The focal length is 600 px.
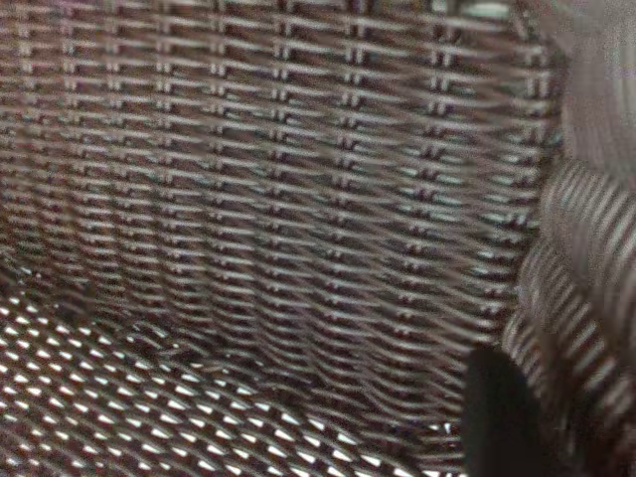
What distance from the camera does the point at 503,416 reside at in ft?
0.321

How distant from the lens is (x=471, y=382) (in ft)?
0.389

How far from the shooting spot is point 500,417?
98mm
